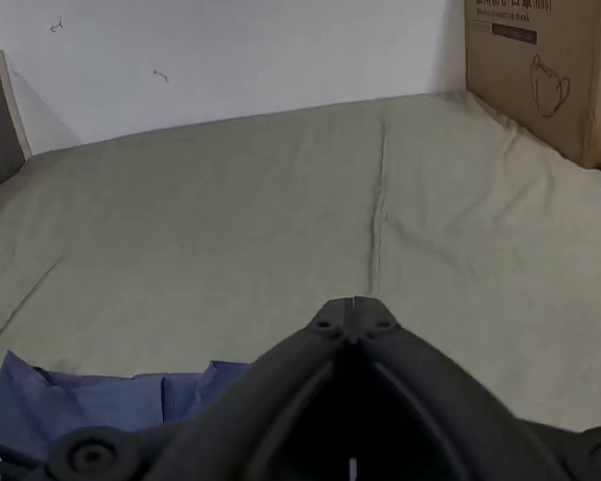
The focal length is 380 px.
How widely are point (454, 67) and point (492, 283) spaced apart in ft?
2.837

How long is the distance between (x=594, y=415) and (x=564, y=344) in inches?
3.26

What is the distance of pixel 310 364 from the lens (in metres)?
0.086

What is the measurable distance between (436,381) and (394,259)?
0.392 metres

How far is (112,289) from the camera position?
0.485 metres

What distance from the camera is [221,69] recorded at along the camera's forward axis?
1001 millimetres

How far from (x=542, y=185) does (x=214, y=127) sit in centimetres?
84.3

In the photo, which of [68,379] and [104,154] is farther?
[104,154]

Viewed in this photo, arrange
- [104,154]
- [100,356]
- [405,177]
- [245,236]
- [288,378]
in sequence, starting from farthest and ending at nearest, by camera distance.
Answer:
[104,154] > [405,177] > [245,236] > [100,356] > [288,378]

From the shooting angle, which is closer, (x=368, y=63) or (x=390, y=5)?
(x=390, y=5)

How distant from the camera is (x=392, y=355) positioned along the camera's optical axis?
0.281 ft

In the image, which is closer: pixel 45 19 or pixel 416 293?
pixel 416 293

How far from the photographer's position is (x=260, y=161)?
770mm

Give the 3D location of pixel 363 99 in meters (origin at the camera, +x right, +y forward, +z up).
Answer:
(0.185, 1.057, 0.417)

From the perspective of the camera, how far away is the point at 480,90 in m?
0.936

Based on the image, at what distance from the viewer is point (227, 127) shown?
0.994 metres

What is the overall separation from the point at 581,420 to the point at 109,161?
1.052 meters

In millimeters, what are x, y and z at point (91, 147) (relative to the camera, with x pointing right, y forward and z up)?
(-668, 1069, 255)

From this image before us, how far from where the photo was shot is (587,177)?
51.2cm

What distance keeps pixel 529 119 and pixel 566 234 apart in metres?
0.416

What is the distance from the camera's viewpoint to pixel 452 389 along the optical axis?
71 millimetres

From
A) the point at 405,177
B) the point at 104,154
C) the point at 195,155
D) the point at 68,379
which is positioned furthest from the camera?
the point at 104,154

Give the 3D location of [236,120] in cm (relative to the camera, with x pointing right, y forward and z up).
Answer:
(-18.9, 104.5, 33.7)
